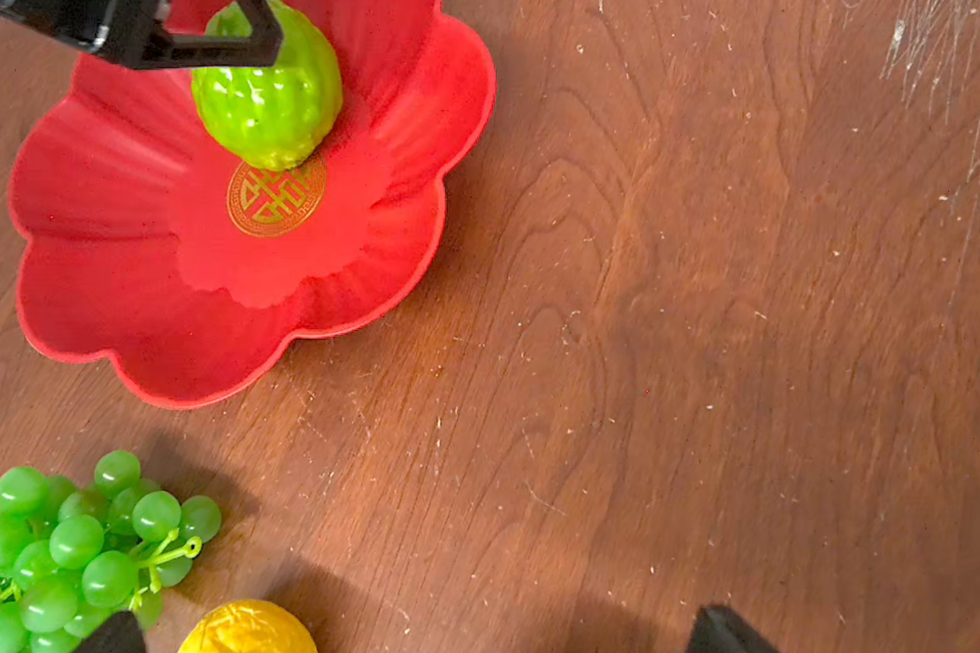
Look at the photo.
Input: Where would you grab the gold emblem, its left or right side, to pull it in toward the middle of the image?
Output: right
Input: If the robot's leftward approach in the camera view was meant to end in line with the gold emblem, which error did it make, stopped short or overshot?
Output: stopped short
